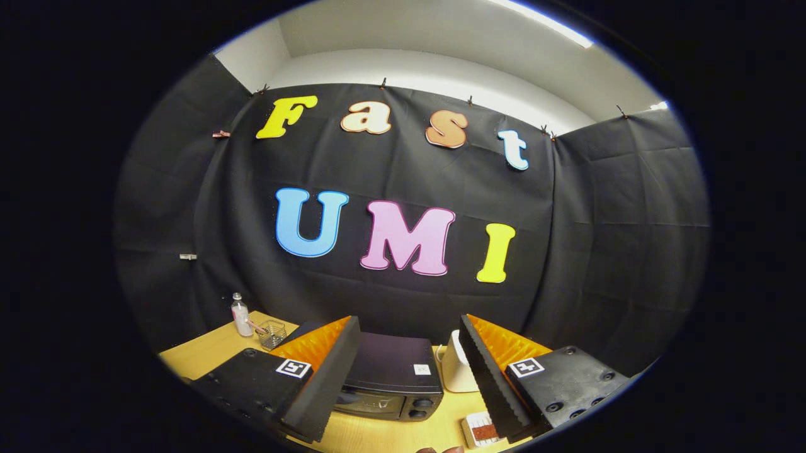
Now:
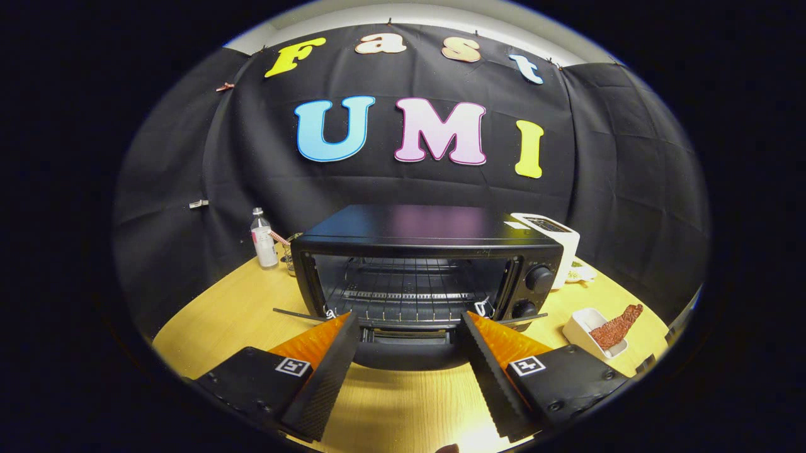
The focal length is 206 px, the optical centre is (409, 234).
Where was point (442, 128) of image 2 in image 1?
[408, 238]
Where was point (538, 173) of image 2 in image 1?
[500, 278]
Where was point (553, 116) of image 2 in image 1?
[530, 210]
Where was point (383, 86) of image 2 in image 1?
[358, 181]
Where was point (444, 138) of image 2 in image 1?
[408, 249]
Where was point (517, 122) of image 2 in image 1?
[488, 226]
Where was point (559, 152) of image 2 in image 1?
[529, 252]
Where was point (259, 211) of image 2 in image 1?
[238, 297]
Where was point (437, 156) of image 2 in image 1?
[399, 266]
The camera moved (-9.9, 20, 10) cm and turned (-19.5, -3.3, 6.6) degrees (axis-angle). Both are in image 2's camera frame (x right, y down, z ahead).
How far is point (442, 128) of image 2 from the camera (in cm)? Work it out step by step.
In image 1: (408, 238)
Lens distortion: too large to triangulate
Depth ≈ 69.3 cm
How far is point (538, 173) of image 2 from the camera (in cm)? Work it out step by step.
In image 1: (500, 278)
Lens distortion: too large to triangulate
Depth ≈ 78.9 cm
